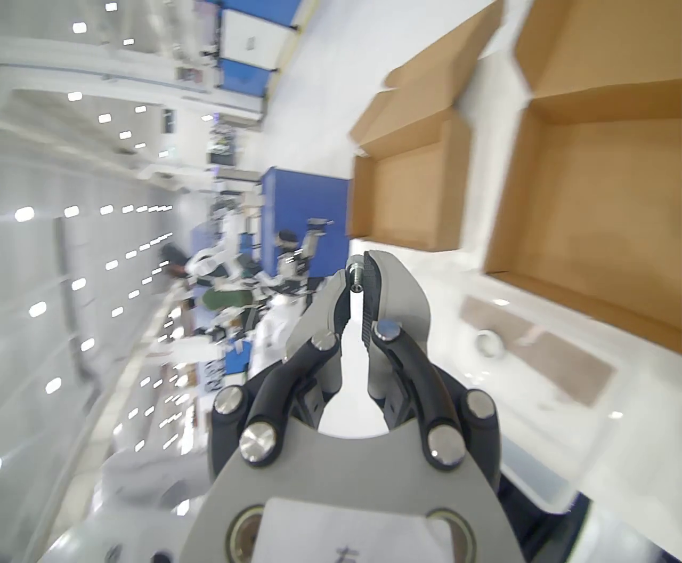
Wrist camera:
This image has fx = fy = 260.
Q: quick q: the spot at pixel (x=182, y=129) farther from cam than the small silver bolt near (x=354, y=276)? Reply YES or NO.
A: YES
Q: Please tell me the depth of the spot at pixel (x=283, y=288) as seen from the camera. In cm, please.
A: 55.3 cm
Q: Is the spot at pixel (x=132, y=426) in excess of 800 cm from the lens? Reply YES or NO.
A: NO
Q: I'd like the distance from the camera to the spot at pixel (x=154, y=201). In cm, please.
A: 598.4 cm
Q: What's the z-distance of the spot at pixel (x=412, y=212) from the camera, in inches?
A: 22.1 in
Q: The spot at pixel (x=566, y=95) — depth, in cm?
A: 26.0 cm
